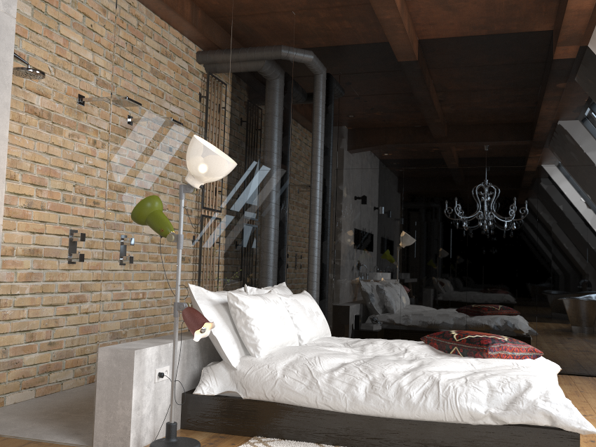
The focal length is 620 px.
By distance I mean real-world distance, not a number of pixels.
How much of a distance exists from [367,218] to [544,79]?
2233 millimetres

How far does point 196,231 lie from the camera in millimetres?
4122

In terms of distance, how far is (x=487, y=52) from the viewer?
6.30 metres

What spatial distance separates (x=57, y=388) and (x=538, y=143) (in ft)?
15.7

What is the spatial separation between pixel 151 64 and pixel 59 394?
2372 mm

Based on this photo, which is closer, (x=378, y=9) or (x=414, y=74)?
(x=378, y=9)

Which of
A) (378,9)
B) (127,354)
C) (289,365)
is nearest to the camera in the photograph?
(127,354)

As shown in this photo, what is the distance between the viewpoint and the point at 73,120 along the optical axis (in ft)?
15.0

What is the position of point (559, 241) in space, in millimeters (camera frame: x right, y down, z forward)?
(2525, 176, 5940)

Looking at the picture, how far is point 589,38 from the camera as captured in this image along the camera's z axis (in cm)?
582

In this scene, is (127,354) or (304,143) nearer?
(127,354)

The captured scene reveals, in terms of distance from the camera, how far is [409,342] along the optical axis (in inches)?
173

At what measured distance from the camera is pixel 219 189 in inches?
175

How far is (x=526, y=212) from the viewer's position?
605cm

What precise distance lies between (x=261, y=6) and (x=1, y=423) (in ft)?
11.9

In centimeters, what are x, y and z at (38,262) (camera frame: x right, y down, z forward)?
(-174, 26, 423)

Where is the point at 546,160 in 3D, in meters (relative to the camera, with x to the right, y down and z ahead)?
(2.44, -0.62, 6.04)

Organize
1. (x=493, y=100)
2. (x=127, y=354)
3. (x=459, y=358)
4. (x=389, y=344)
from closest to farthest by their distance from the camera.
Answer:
(x=127, y=354)
(x=459, y=358)
(x=389, y=344)
(x=493, y=100)

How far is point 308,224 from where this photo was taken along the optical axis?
6741 millimetres

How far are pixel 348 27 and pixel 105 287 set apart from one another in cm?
414

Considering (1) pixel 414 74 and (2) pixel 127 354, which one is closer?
(2) pixel 127 354

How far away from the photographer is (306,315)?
4439 millimetres

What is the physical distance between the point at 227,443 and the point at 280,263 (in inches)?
101
